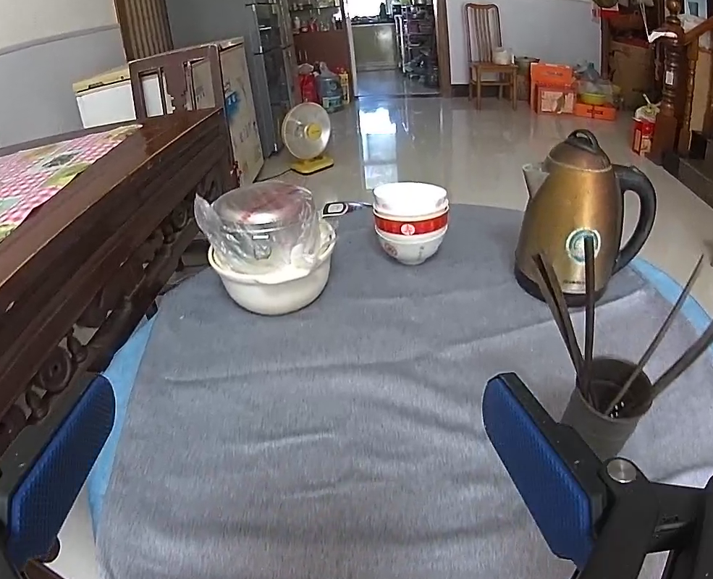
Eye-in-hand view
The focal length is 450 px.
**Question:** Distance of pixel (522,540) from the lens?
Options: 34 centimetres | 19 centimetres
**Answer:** 34 centimetres

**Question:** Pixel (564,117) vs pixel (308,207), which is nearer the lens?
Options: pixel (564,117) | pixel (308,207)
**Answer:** pixel (308,207)

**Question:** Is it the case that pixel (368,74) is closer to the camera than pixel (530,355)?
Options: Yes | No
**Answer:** No

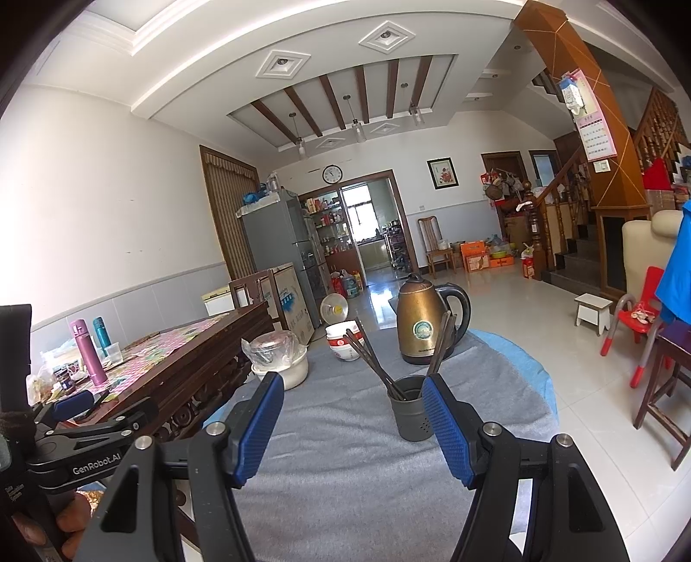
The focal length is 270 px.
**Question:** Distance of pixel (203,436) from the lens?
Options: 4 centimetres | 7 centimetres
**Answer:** 7 centimetres

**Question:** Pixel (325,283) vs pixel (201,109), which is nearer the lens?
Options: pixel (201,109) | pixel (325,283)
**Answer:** pixel (201,109)

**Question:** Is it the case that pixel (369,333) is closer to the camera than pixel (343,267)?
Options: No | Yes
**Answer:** Yes

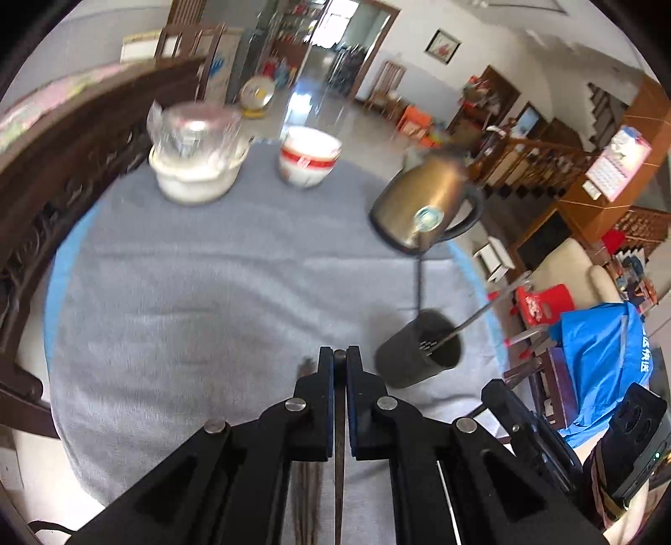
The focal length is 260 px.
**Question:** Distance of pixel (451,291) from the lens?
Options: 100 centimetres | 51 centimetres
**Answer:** 51 centimetres

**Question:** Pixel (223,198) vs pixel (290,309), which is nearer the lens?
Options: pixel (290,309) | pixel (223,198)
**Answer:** pixel (290,309)

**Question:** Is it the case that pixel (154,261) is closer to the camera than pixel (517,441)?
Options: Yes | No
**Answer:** No

